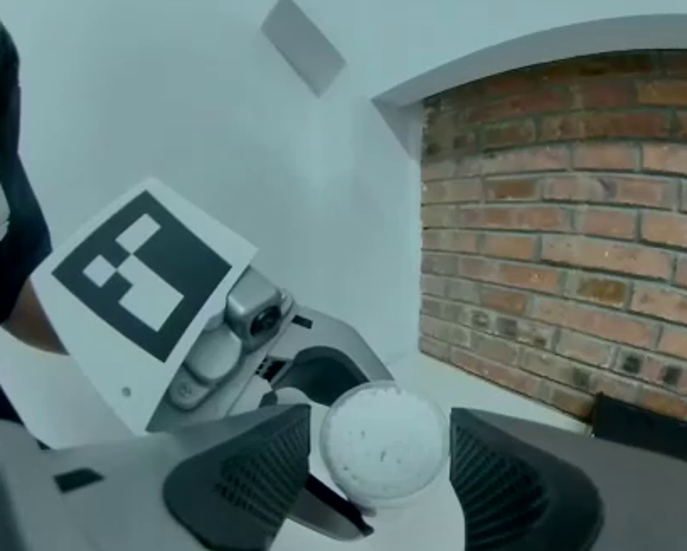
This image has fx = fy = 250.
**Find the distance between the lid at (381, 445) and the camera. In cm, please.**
Maybe 10.5 centimeters.

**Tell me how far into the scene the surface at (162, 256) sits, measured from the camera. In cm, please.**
Somewhere near 11.1 centimeters.

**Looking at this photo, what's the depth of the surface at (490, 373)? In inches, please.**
Its depth is about 19.9 inches.

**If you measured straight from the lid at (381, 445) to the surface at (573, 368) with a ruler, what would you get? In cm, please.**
Straight line: 49.2 centimeters.

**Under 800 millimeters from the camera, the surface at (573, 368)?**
yes

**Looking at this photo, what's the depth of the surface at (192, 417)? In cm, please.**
The surface at (192, 417) sits about 11.1 centimeters away.

